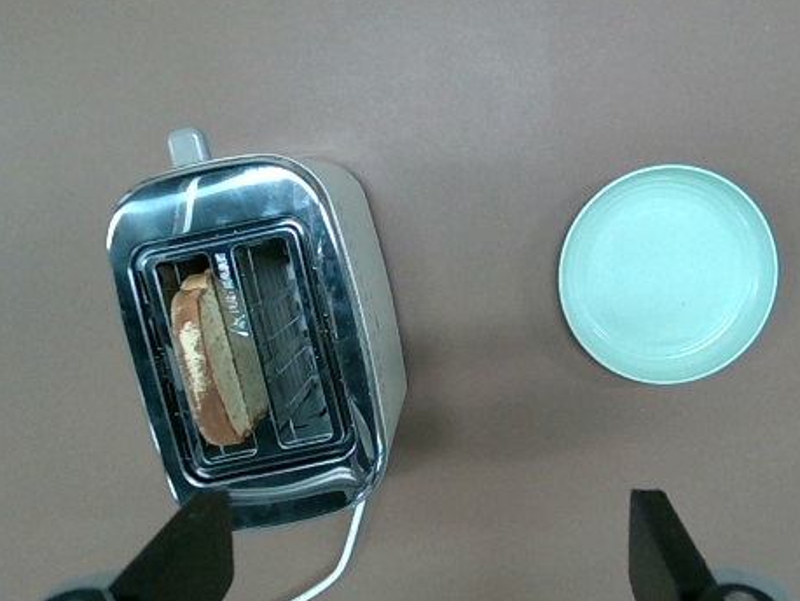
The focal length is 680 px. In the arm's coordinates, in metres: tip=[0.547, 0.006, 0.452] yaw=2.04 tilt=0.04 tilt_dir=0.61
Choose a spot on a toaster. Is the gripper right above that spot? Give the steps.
Toaster: at (282, 227)
Going straight down, the gripper lands at: (461, 252)
Offset right in the picture ≈ -0.112 m
Offset up in the picture ≈ 0.043 m
Picture right, in the arm's axes = (cos(yaw), sin(yaw)) = (cos(2.04), sin(2.04)) = (-0.452, 0.892)
Picture up, in the arm's axes = (-sin(yaw), cos(yaw)) = (-0.892, -0.452)
Move = offset right · picture right + offset up · picture up = -0.112 · (-0.452, 0.892) + 0.043 · (-0.892, -0.452) = (0.012, -0.119) m
Target = tip + move = (0.547, 0.006) + (0.012, -0.119) = (0.559, -0.113) m
Distance to move = √(0.012² + (-0.119)²) = 0.120 m
Lined up (within 0.02 m)? 0.120 ≥ 0.02, so no
